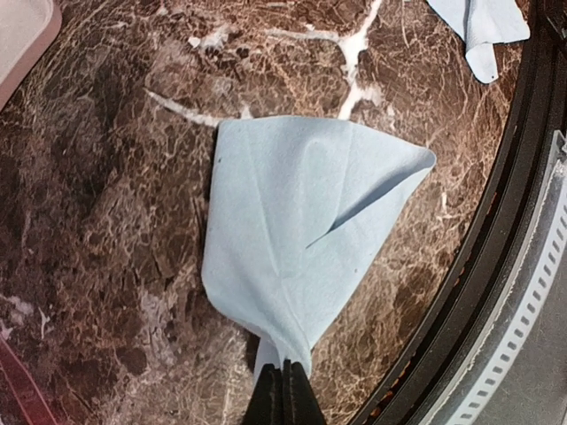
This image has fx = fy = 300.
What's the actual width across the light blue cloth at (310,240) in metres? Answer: 0.082
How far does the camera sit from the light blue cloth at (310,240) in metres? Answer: 0.131
